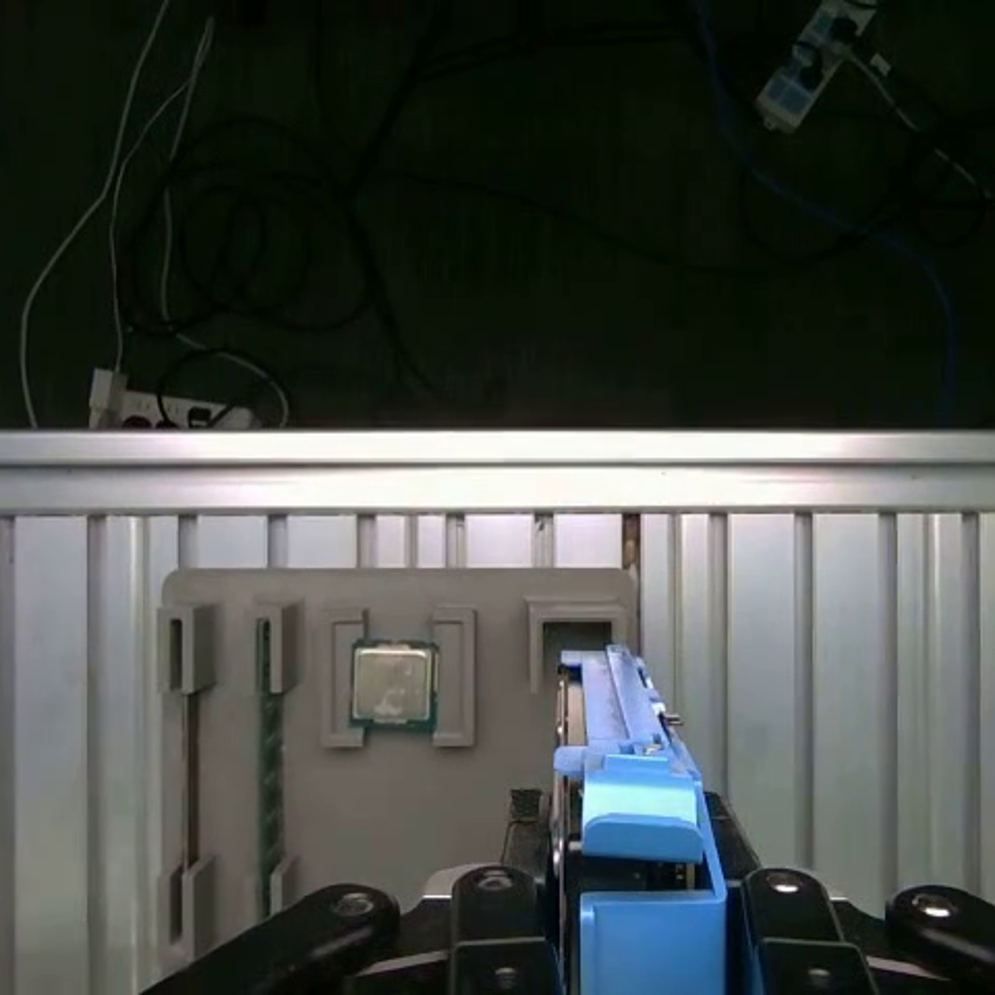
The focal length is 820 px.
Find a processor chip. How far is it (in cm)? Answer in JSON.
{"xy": [392, 685], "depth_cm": 34.8}
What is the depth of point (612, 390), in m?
1.209
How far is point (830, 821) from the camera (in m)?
0.378
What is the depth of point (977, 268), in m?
1.240
